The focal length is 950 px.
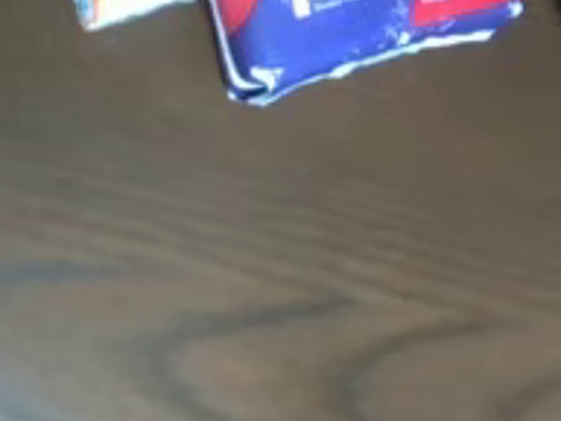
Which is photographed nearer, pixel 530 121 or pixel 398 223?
pixel 398 223

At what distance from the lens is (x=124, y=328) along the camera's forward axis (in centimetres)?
41.8

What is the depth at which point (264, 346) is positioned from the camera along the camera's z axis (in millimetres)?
446

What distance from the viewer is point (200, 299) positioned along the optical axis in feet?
1.42

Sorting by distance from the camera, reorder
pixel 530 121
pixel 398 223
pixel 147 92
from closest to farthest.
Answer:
pixel 147 92 < pixel 398 223 < pixel 530 121

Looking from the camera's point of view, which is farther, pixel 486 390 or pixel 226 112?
pixel 486 390

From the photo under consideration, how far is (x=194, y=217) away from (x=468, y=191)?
0.14 meters

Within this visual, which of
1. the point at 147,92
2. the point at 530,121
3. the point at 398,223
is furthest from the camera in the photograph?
the point at 530,121

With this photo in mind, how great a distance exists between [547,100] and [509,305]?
0.348 feet

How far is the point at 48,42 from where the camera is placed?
1.327 ft

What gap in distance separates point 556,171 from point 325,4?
18.1 centimetres

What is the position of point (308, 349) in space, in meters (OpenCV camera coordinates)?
(0.011, 0.066, 0.455)

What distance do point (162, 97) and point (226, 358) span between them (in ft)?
0.40

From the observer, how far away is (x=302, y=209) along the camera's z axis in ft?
1.49

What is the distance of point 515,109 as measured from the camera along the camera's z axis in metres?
0.50

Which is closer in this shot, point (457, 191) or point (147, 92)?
point (147, 92)

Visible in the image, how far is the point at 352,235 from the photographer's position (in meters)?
0.47

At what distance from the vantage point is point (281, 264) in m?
0.45

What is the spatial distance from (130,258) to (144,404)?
0.07 metres

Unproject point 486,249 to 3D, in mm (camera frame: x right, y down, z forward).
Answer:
(100, 20, 496)

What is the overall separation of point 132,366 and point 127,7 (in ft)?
0.52

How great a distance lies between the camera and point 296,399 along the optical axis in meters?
0.45

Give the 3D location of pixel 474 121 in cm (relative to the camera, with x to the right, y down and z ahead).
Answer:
(9.4, -4.4, 49.3)
